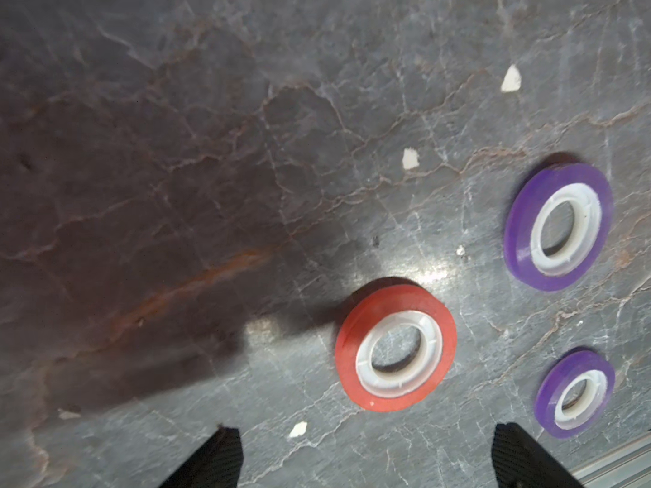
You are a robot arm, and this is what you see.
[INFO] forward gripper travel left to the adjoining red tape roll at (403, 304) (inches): 1.7
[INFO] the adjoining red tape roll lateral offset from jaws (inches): 0.6 right
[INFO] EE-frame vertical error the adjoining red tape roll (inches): 0.8 up
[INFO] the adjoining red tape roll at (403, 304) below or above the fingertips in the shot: above
